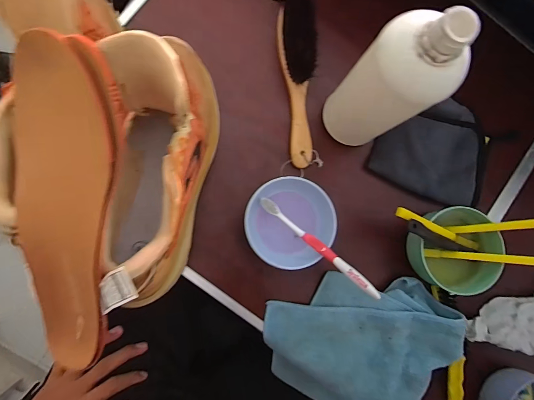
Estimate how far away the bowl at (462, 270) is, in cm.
44.5
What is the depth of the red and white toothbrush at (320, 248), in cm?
39.0
